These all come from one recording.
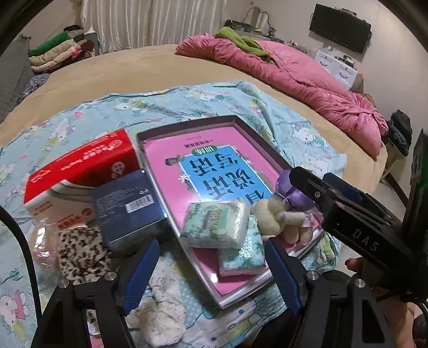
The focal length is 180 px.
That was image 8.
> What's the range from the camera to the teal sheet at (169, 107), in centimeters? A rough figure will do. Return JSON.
{"answer_cm": 44}
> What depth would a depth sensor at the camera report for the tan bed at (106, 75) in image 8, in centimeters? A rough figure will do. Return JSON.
{"answer_cm": 62}
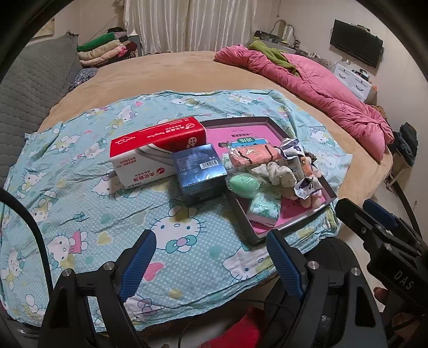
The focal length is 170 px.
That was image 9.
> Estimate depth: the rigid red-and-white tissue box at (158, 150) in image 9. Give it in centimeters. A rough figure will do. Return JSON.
{"answer_cm": 26}
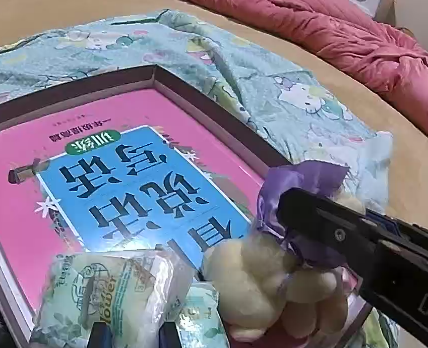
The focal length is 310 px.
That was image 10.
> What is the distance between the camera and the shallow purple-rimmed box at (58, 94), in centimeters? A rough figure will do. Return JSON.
{"answer_cm": 26}
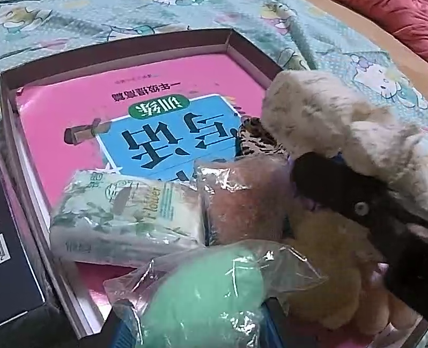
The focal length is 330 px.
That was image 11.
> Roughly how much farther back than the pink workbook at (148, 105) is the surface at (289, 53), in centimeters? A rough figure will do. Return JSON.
{"answer_cm": 8}
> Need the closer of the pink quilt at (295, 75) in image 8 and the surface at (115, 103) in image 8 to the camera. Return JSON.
{"answer": "surface at (115, 103) in image 8"}
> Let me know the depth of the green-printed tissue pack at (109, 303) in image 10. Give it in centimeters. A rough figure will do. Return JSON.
{"answer_cm": 11}
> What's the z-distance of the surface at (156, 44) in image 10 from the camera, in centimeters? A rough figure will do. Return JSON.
{"answer_cm": 46}
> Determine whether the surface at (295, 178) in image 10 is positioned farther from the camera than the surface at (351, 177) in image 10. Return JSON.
{"answer": false}
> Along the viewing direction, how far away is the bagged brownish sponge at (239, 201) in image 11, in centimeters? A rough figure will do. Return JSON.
{"answer_cm": 16}
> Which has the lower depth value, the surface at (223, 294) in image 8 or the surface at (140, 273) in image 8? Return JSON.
{"answer": "surface at (140, 273) in image 8"}
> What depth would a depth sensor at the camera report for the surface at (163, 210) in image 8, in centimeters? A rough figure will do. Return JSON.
{"answer_cm": 17}
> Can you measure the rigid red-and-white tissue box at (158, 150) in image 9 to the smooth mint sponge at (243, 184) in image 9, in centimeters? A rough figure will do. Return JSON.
{"answer_cm": 15}
